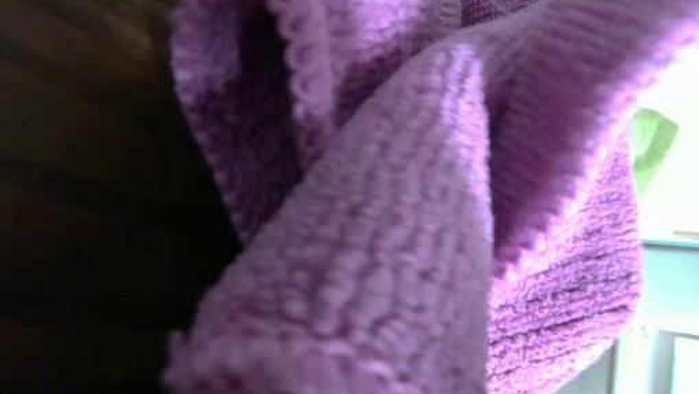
[INFO] camera range to point x=169, y=315: 6 cm
[INFO] point x=688, y=37 depth (from camera): 6 cm
[INFO] distant one of point x=587, y=66, point x=563, y=287: Point x=563, y=287
[INFO] point x=563, y=287–point x=688, y=37 distance: 6 cm
[INFO] point x=188, y=78 depth value: 6 cm
